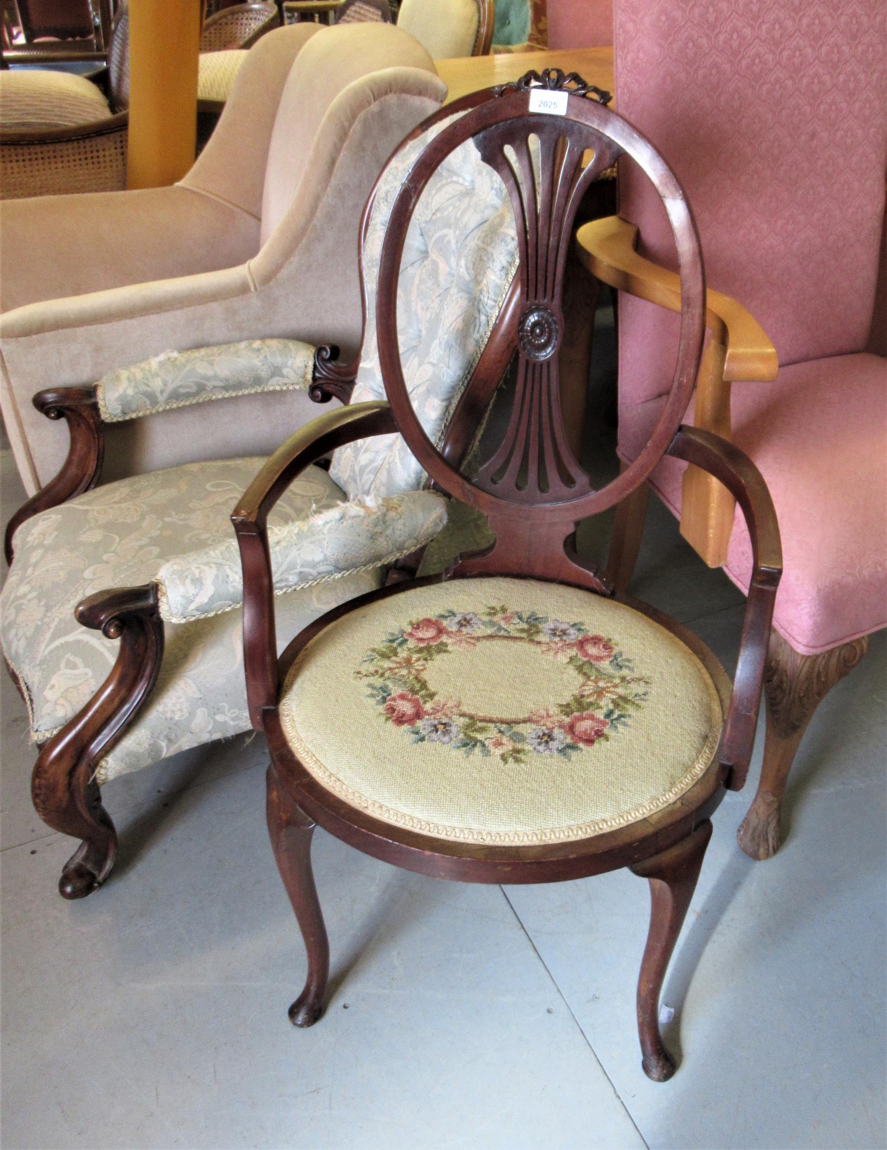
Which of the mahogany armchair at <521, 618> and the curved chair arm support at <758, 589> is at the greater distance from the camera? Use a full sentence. Of the two, the mahogany armchair at <521, 618> and the curved chair arm support at <758, 589>, the farther is the mahogany armchair.
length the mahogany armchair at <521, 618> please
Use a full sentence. Judging from the image, the mahogany armchair at <521, 618> is about 3.5 feet long.
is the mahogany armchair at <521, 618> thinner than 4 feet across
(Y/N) Y.
